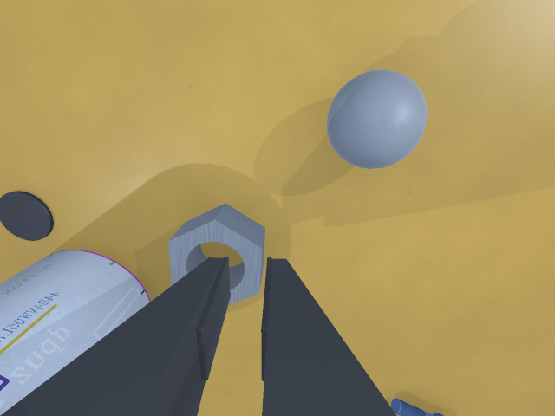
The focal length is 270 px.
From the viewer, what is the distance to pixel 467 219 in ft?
0.41

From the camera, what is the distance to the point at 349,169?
11.8 centimetres

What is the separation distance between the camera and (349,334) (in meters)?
0.15

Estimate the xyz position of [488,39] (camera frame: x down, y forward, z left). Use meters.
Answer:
(-0.062, 0.100, -0.078)

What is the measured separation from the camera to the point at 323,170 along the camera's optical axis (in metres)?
0.12

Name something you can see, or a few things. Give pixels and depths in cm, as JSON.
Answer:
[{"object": "nut", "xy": [225, 231], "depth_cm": 10.8}, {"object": "ball", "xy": [376, 119], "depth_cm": 8.0}, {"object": "coin", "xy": [25, 216], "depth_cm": 12.9}]

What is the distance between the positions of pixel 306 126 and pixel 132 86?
73mm

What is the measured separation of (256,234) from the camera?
11.7cm

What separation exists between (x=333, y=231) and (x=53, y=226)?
0.450 feet

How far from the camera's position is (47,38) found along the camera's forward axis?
0.10m

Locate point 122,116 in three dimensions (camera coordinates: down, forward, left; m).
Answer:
(-0.039, 0.114, 0.065)

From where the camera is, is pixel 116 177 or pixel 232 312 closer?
pixel 116 177

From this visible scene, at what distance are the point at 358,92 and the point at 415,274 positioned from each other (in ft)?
0.32

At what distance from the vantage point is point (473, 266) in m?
0.13

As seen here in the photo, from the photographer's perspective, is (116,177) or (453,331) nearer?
(116,177)

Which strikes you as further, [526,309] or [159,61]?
[526,309]

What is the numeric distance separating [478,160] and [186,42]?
5.07 inches

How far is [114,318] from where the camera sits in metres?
0.12
